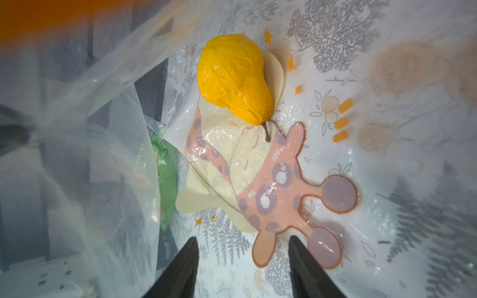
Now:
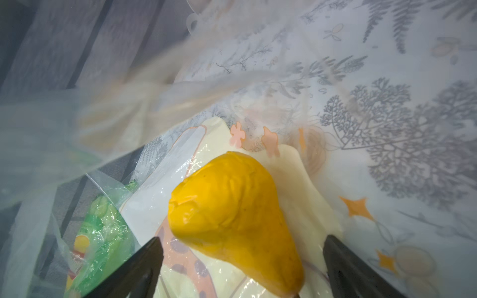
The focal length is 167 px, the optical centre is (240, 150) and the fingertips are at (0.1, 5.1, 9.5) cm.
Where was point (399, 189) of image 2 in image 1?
[327, 66]
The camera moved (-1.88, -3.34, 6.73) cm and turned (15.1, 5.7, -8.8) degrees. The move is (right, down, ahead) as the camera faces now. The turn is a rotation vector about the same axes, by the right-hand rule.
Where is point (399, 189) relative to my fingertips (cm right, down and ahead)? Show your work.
Match in image 1: (327, 66)
Lens distortion: small
Without the rotation = (327, 66) rotated by (-15.1, -5.7, 8.8) degrees = (308, 129)
Parallax in x = 308 - 399 = -91 px
Pixels from centre = 308 - 240 = 68 px
Depth = (focal length * move right - pixels from centre * move ahead) / parallax = (167 * (-1.88) - 68 * 6.73) / (-91) = (-313.96 - 457.64) / (-91) = -771.6 / (-91) = 8.5 cm
Right of the camera ≈ 8.1 cm
Down from the camera ≈ 1.8 cm
Offset = (right, down, depth) - fingertips = (8.1, 1.8, 8.5) - (0.1, 5.1, 9.5) = (8.0, -3.3, -1.0) cm
Between the fingers? no
